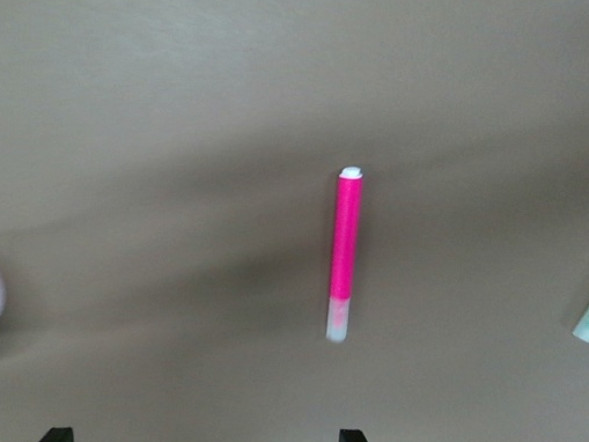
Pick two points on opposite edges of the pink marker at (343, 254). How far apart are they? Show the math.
Physical size: about 13.7 cm
Edges: (336, 342), (351, 166)
Apparent size = sqrt((351 - 336)^2 + (342 - 166)^2) = 177 px
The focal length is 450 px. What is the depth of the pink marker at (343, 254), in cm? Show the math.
Distance from the camera = focal length * physical size / apparent size = 450 * 13.7 / 177 = 34.8 cm
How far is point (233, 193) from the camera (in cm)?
31.3
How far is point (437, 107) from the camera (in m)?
0.29
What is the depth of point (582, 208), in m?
0.33
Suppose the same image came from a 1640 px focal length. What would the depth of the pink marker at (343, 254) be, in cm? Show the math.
Distance from the camera = focal length * physical size / apparent size = 1640 * 13.7 / 177 = 126.9 cm
